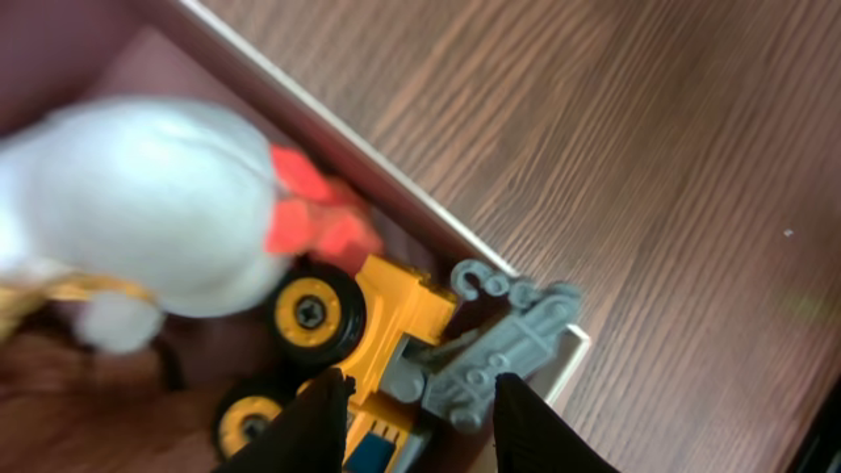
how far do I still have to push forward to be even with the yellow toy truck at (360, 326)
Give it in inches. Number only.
1.7

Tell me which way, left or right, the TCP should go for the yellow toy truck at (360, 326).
left

